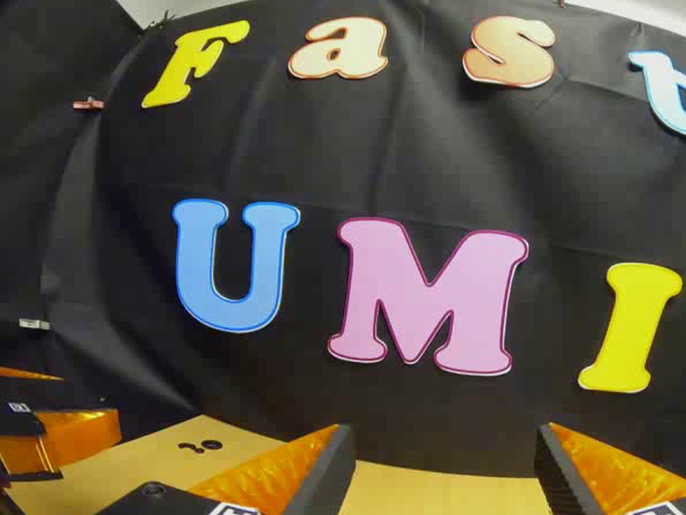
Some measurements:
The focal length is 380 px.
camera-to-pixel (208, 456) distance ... 68.5 centimetres.
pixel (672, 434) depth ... 45.9 centimetres.
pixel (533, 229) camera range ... 59.3 centimetres.
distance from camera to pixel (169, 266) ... 79.3 centimetres.
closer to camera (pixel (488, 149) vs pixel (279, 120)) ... Pixel (488, 149).
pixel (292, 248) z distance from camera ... 72.3 centimetres.
